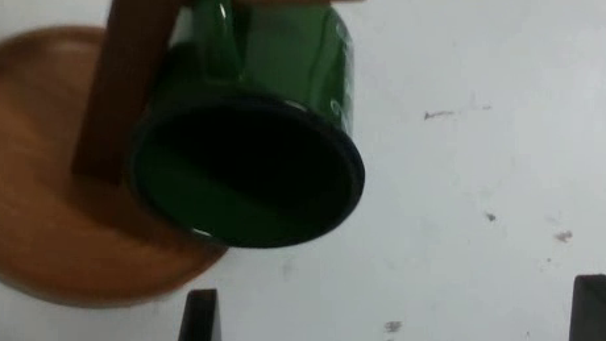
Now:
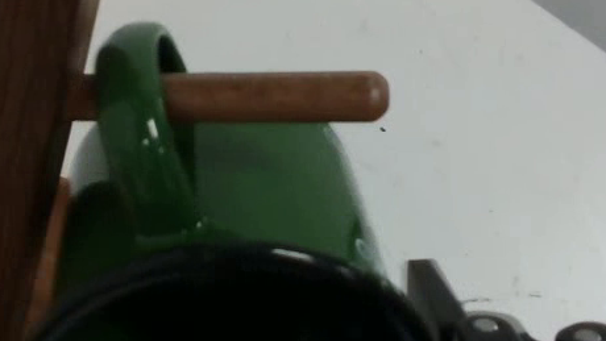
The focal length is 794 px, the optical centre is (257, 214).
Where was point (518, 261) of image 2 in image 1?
[474, 83]
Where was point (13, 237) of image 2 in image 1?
[145, 77]
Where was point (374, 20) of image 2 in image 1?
out of view
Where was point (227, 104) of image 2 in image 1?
out of view
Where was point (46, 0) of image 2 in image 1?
out of view
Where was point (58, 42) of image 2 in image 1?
out of view
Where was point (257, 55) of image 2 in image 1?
out of view
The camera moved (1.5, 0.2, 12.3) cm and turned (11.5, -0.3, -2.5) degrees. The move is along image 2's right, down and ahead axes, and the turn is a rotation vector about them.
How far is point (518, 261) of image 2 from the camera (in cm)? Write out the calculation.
Match in image 1: (474, 83)
Lens distortion: small
Without the rotation = (474, 83) rotated by (-11.5, 0.3, 2.5) degrees = (478, 253)
Disparity in x = 478 − 518 = -40 px
Pixels from centre = 478 − 257 = 221 px
Depth = (focal length × move right − pixels from centre × move ahead) / disparity = (794 × 1.5 − 221 × 12.3) / (-40) = (1191 − 2718.3) / (-40) = -1527.3 / (-40) = 38.2 cm
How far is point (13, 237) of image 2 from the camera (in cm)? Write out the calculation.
Match in image 1: (145, 77)
Lens distortion: small
Without the rotation = (145, 77) rotated by (-11.5, 0.3, 2.5) degrees = (153, 233)
Disparity in x = 153 − 13 = 140 px
Pixels from centre = 153 − 257 = -104 px
Depth = (focal length × move right − pixels from centre × move ahead) / disparity = (794 × 1.5 − (-104) × 12.3) / 140 = (1191 − (-1279.2)) / 140 = 2470.2 / 140 = 17.6 cm
